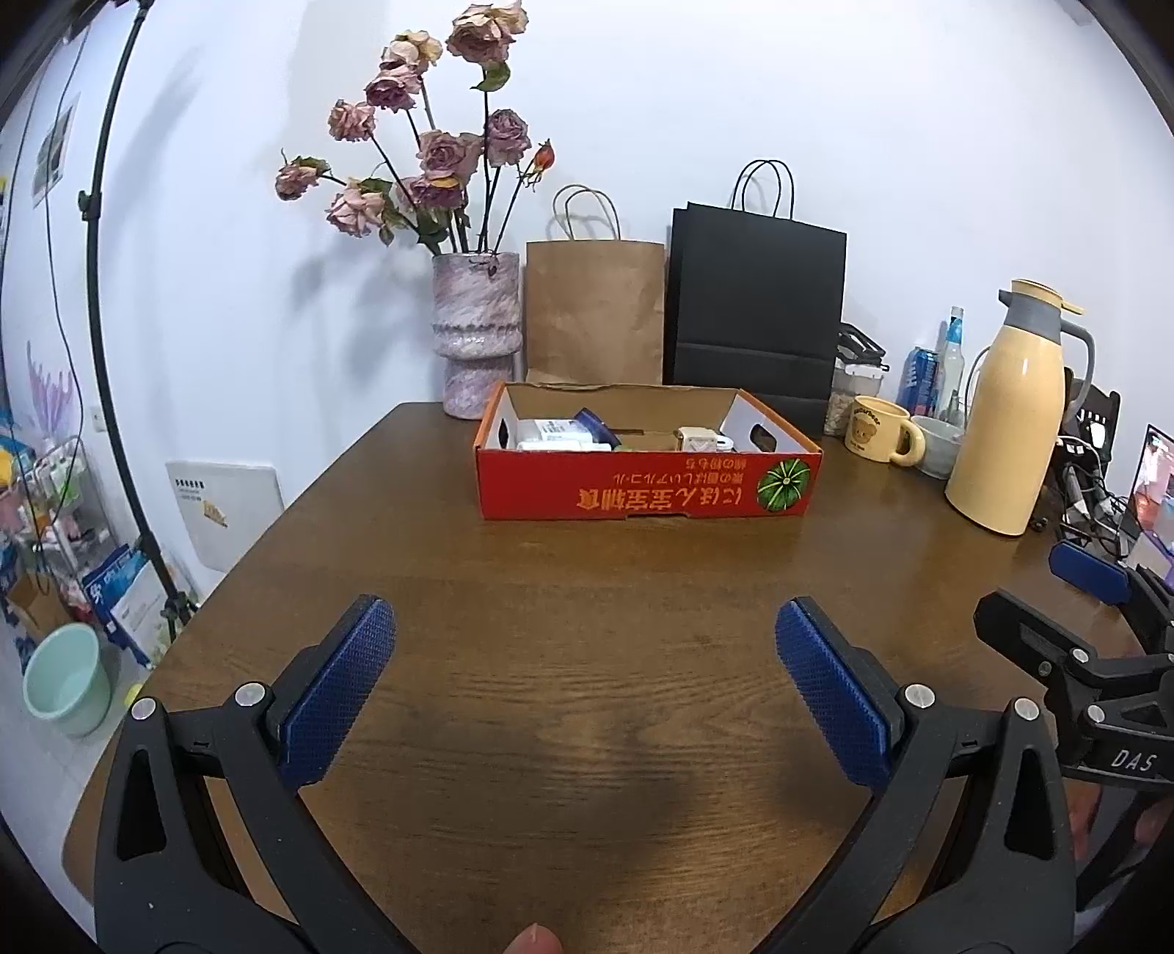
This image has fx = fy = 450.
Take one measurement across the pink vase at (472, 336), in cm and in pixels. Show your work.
Real size ≈ 12.3 cm
Edge pixels: (434, 337), (522, 335)
Apparent size = √((522 - 434)² + (337 - 335)²) = 88 px
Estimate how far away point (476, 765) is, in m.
0.186
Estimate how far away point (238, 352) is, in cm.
68.8
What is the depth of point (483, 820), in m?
0.158
